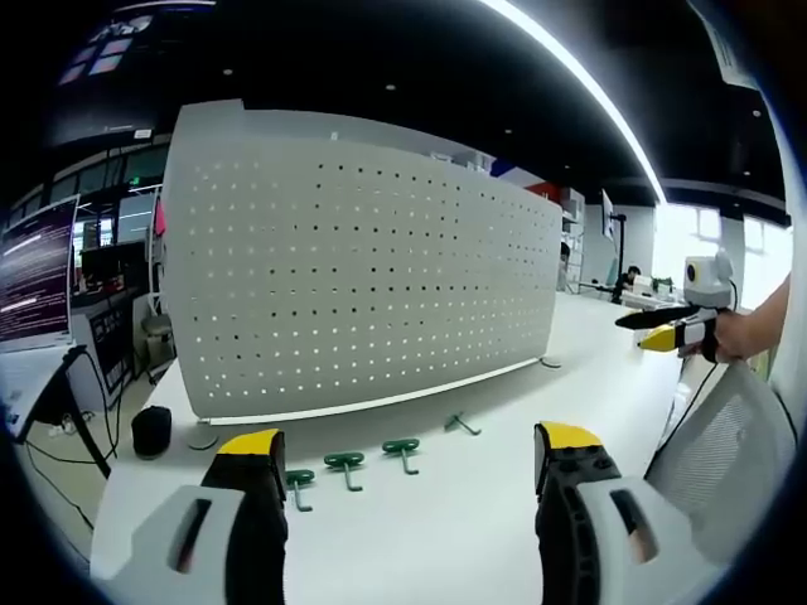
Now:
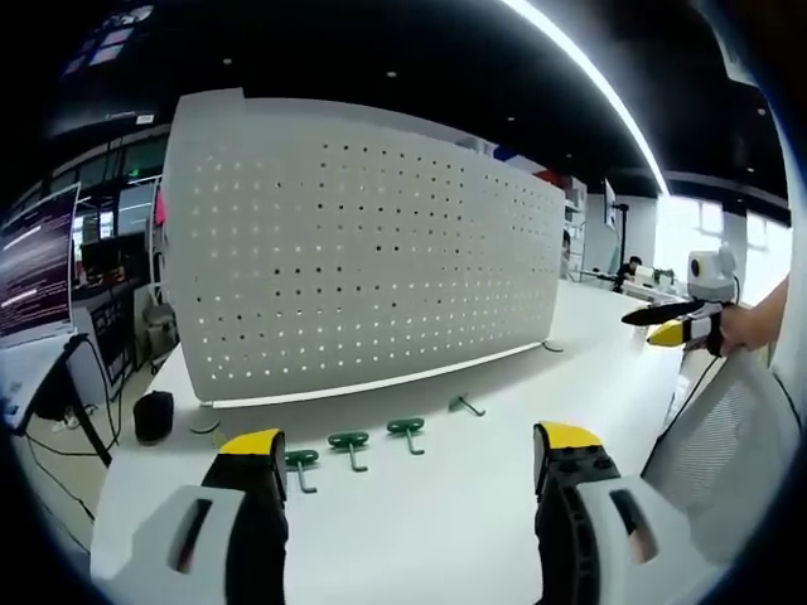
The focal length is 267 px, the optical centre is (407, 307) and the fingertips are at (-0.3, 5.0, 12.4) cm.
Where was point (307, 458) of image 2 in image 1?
[303, 477]
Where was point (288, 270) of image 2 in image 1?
[283, 290]
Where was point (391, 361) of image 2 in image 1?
[387, 380]
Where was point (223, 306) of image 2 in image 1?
[220, 326]
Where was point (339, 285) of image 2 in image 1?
[335, 306]
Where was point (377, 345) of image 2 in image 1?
[373, 365]
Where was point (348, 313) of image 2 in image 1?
[344, 333]
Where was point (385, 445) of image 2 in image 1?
[380, 465]
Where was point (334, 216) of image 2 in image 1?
[330, 236]
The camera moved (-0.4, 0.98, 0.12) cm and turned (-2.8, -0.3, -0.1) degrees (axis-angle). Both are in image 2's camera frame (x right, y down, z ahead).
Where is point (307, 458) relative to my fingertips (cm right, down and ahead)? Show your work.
In image 1: (303, 477)
Lens distortion: too large to triangulate
Depth by eye: about 22.3 cm
Right of the camera: about -10.0 cm
Down from the camera: about 15.1 cm
Offset = (right, down, depth) - fingertips = (-10.0, 15.1, 22.3) - (-0.3, 5.0, 12.4) = (-9.7, 10.1, 9.9) cm
Between the fingers? no
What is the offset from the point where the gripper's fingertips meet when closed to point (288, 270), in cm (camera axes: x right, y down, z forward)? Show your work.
In image 1: (283, 290)
Lens distortion: small
With the camera's turn undone = (283, 290) rotated by (2.8, 0.3, 0.1) degrees = (284, 277)
Parallax in y = 277 - 270 = 7 px, too small to triangulate
Depth by eye: about 29.0 cm
Right of the camera: about -14.0 cm
Down from the camera: about -4.4 cm
Offset = (right, down, depth) - fingertips = (-14.0, -4.4, 29.0) - (-0.3, 5.0, 12.4) = (-13.7, -9.4, 16.6) cm
Between the fingers? no
